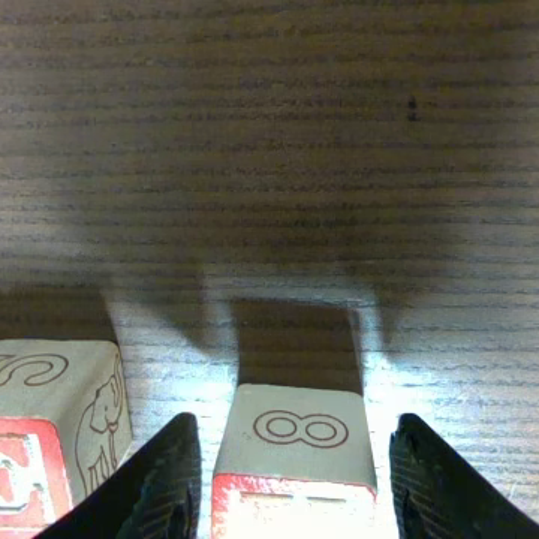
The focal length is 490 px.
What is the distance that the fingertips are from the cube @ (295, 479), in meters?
approx 0.009 m

